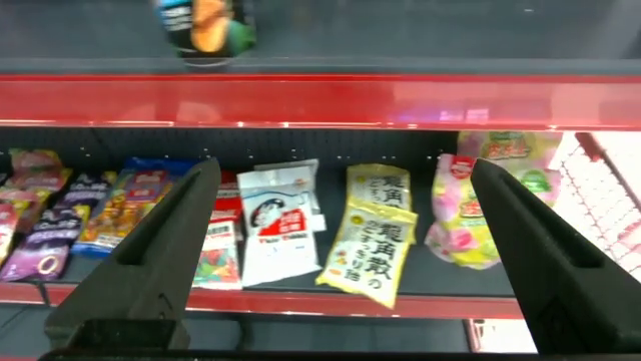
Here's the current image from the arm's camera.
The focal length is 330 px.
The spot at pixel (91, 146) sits 74 centimeters from the camera.
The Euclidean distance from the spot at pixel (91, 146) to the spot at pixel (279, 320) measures 64 centimeters.
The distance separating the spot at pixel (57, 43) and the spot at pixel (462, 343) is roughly 100 centimeters.
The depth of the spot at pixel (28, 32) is 31 centimeters.
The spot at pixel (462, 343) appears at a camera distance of 86 centimeters.
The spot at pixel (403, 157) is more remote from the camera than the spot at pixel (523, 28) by 42 centimeters.
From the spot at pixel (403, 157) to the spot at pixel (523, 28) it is 43 centimeters.
